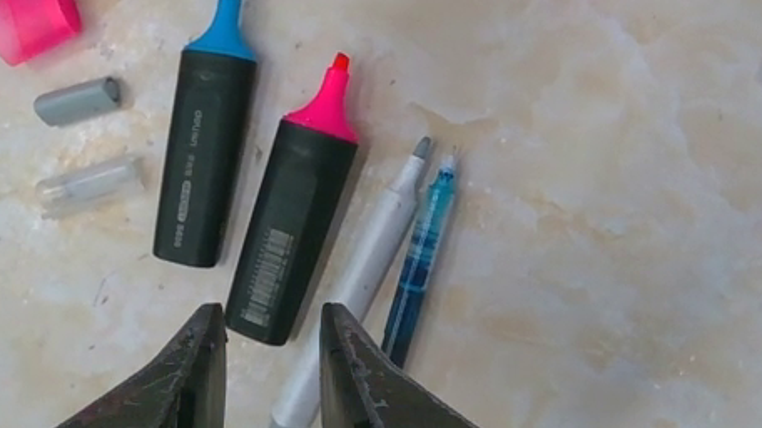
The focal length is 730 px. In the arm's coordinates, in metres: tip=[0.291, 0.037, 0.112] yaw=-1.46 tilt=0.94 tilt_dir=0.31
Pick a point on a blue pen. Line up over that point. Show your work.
Blue pen: pixel (413, 285)
Going straight down, the gripper lands at: (358, 296)
Error right in the image ≈ 0.020 m
Error up in the image ≈ 0.005 m
Image right, in the arm's axes = (cos(yaw), sin(yaw)) = (cos(-1.46), sin(-1.46)) = (0.111, -0.994)
Image up, in the arm's axes = (-sin(yaw), cos(yaw)) = (0.994, 0.111)
Move = error right · image right + error up · image up = 0.020 · (0.111, -0.994) + 0.005 · (0.994, 0.111) = (0.007, -0.019) m
Target = tip + move = (0.291, 0.037) + (0.007, -0.019) = (0.298, 0.018) m
Length of the move = √(0.007² + (-0.019)²) = 0.02025 m
Lined up before moving (within 0.02 m)? 0.02025 ≥ 0.02, so no
